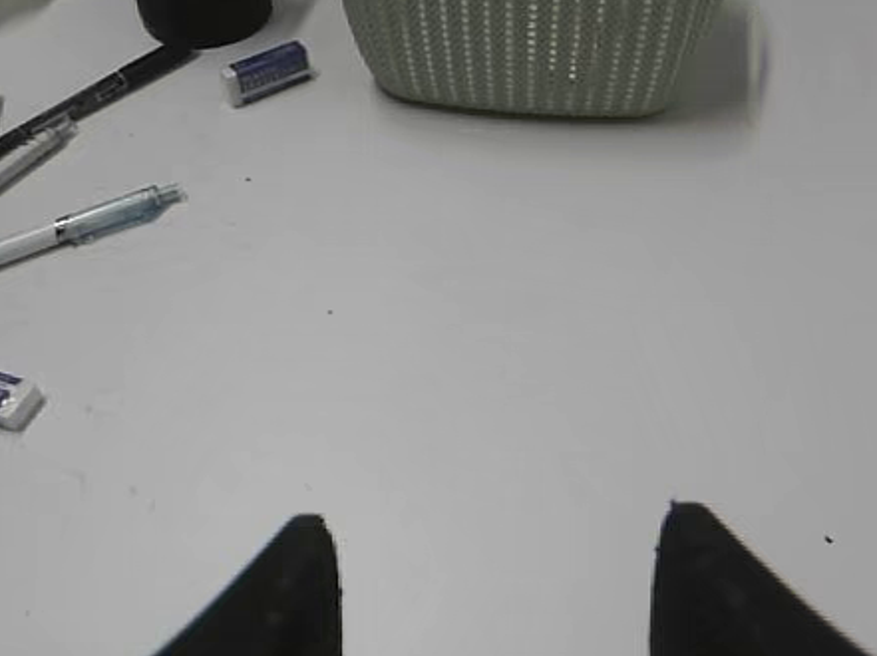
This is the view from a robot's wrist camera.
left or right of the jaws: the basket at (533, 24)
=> right
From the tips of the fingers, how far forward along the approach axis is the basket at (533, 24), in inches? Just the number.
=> 16
